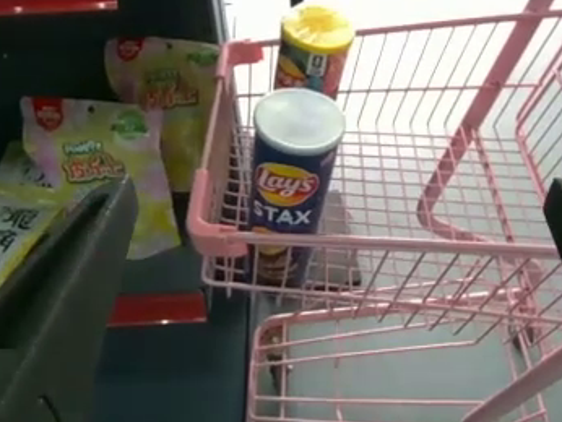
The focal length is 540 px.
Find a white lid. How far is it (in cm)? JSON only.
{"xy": [298, 117], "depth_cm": 39.6}
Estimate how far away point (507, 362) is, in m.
1.144
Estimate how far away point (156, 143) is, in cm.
58.2
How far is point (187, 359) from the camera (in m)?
1.009
